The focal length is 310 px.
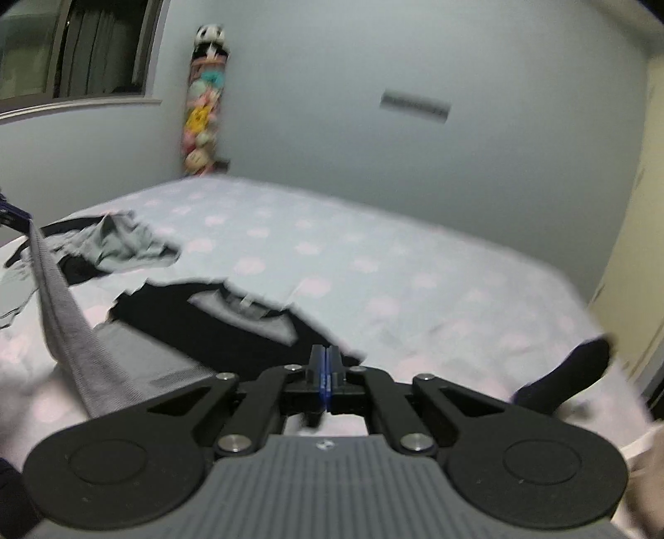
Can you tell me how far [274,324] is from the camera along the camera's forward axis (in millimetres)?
487

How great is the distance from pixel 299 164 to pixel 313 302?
1.59m

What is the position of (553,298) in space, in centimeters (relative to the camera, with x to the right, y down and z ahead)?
(71.2, 5.7, 79.8)

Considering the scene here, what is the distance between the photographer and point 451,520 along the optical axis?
0.114 ft

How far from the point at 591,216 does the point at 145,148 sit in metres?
2.93

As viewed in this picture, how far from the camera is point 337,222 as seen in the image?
1.00m

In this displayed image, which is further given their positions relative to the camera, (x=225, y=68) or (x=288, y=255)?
(x=225, y=68)

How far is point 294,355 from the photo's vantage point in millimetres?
432

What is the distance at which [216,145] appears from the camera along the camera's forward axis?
6.751ft

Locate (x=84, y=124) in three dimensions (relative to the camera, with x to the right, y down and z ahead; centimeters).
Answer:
(-131.3, -84.3, 115.4)

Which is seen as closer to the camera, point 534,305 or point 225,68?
point 534,305

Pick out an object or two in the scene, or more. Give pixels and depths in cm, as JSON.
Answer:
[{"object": "bed", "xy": [374, 257], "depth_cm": 79.6}, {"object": "dark sock", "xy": [569, 373], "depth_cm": 36.2}]

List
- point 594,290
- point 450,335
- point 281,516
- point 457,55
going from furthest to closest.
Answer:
point 594,290 > point 457,55 > point 450,335 > point 281,516

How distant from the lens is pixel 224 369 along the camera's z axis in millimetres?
389

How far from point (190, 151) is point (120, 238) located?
171.1cm

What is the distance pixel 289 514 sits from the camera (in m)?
0.04

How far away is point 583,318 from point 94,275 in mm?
1271

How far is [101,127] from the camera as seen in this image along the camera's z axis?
127.3 centimetres
